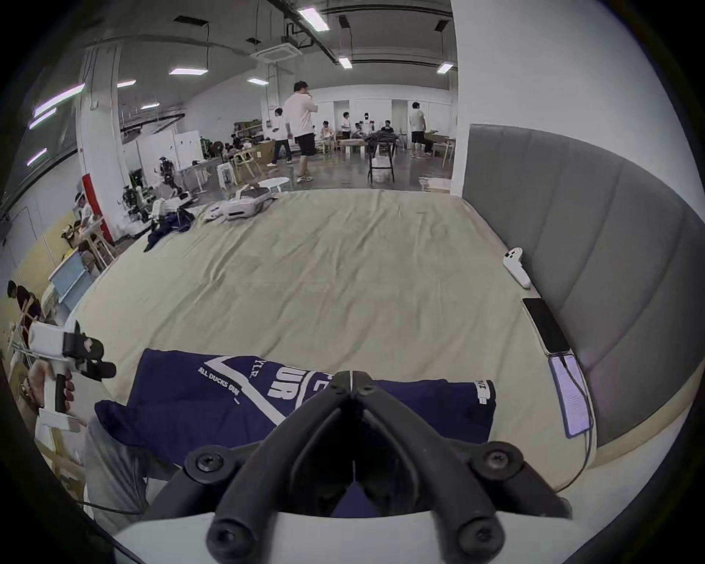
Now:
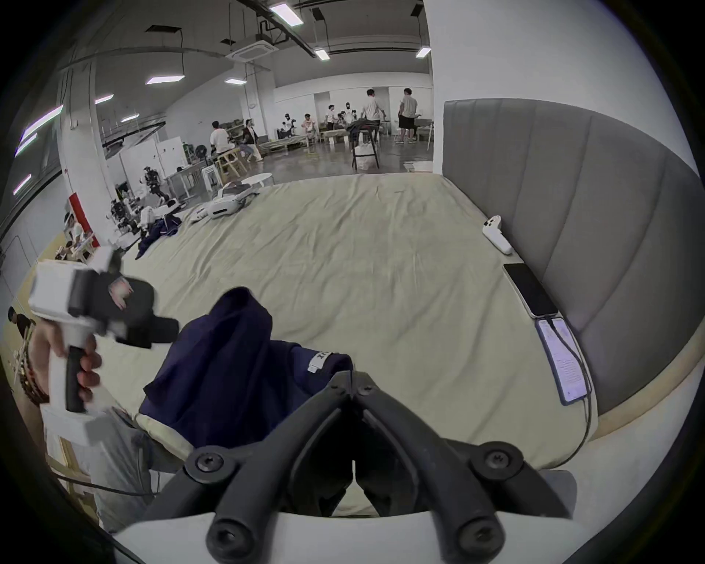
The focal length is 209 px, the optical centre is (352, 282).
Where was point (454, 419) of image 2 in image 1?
hidden
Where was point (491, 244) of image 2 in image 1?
[511, 277]
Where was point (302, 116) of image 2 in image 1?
[320, 122]
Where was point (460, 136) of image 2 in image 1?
[485, 161]
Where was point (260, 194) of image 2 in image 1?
[278, 200]
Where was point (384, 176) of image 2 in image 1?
[404, 193]
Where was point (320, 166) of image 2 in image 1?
[334, 174]
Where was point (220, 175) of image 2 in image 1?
[235, 173]
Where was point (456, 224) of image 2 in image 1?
[478, 252]
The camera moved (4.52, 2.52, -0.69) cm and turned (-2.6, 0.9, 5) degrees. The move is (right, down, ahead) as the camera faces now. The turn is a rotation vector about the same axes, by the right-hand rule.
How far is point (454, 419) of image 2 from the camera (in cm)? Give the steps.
Same point in image 1: hidden, so can't triangulate
Estimated depth: about 20.3 cm
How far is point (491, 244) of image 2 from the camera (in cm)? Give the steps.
Same point in image 1: (511, 277)
Lens distortion: too large to triangulate
Estimated depth: about 44.6 cm
